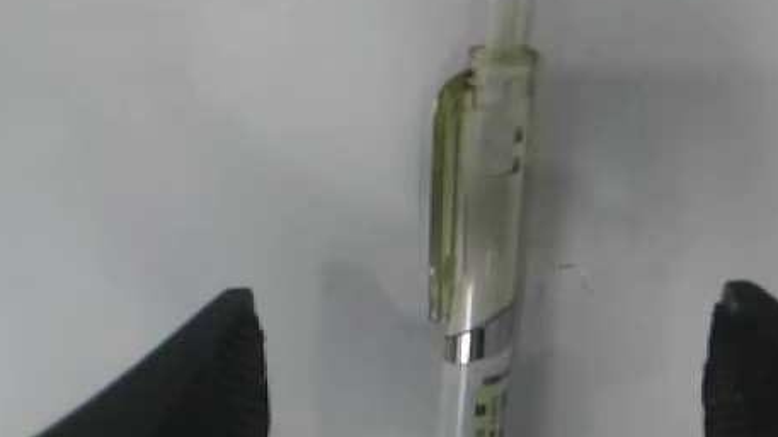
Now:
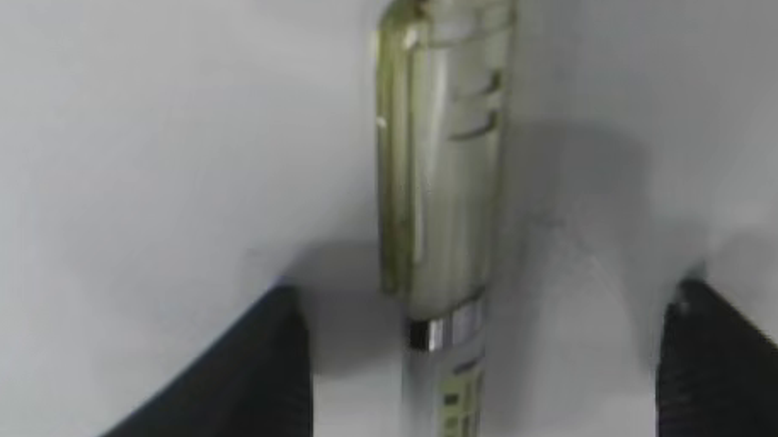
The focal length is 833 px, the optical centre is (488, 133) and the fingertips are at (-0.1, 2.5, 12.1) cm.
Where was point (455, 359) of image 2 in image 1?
[485, 371]
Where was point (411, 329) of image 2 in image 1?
[448, 344]
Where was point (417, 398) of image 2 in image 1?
[453, 410]
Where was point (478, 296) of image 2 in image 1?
[505, 312]
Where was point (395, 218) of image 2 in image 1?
[443, 253]
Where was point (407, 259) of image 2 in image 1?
[450, 287]
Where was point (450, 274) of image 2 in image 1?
[482, 291]
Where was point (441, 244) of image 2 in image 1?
[476, 263]
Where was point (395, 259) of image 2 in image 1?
[441, 292]
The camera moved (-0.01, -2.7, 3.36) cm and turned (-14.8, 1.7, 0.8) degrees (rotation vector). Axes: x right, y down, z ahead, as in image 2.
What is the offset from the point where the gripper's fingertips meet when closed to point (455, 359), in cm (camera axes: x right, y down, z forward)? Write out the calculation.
Match in image 1: (485, 371)
Lens distortion: small
Without the rotation = (485, 371) rotated by (14.8, -1.7, -0.8) degrees = (462, 150)
Shift in y = 150 - 359 = -209 px
Pixels from centre = 150 - 133 = 17 px
Depth = (focal length * move down - pixels from centre * move ahead) / shift = (833 * (-2.7) - 17 * 3.36) / (-209) = (-2249.1 - 57.12) / (-209) = -2306.22 / (-209) = 11.0 cm
Right of the camera = (x - centre x) * depth / focal length = (455 - 488) * 11.0 / 833 = -0.4 cm
Down from the camera = (y - centre y) * depth / focal length = (359 - 133) * 11.0 / 833 = 3.0 cm
Offset = (right, down, depth) - fingertips = (-0.4, 3.0, 11.0) - (-0.1, 2.5, 12.1) = (-0.3, 0.5, -1.1) cm
Would the fingertips close on that exact spot? yes
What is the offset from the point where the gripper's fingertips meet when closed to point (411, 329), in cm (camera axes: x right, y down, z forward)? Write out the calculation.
Match in image 1: (448, 344)
Lens distortion: small
Without the rotation = (448, 344) rotated by (14.8, -1.7, -0.8) degrees = (426, 125)
Shift in y = 125 - 329 = -204 px
Pixels from centre = 125 - 133 = -8 px
Depth = (focal length * move down - pixels from centre * move ahead) / shift = (833 * (-2.7) - (-8) * 3.36) / (-204) = (-2249.1 - (-26.88)) / (-204) = -2222.22 / (-204) = 10.9 cm
Right of the camera = (x - centre x) * depth / focal length = (411 - 488) * 10.9 / 833 = -1.0 cm
Down from the camera = (y - centre y) * depth / focal length = (329 - 133) * 10.9 / 833 = 2.6 cm
Offset = (right, down, depth) - fingertips = (-1.0, 2.6, 10.9) - (-0.1, 2.5, 12.1) = (-0.9, 0.1, -1.2) cm
Would the fingertips close on that exact spot? yes
